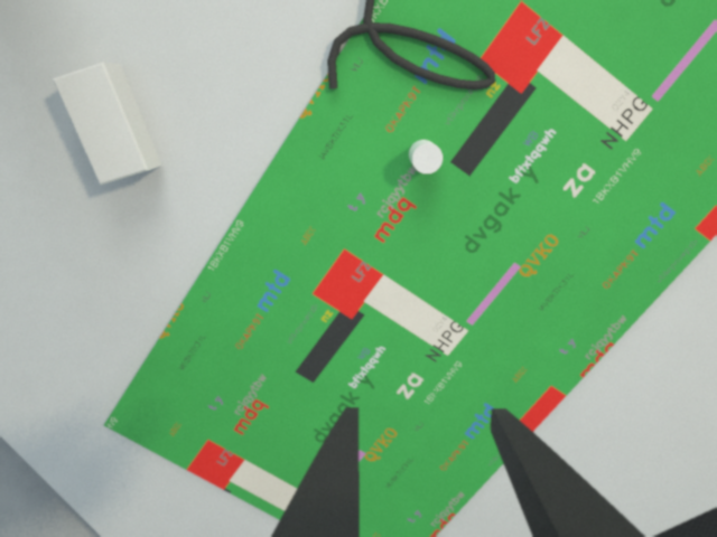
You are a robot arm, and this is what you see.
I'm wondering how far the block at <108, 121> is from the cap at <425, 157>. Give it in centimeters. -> I'd say 19.3 cm.
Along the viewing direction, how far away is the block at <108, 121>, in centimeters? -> Approximately 32.6 cm.
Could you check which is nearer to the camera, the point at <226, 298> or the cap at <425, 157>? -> The cap at <425, 157> is in front.
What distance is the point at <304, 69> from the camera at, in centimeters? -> Roughly 34.2 cm.
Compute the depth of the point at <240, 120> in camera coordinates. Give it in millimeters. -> About 352 mm.
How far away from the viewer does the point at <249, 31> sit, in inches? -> About 13.2 in.
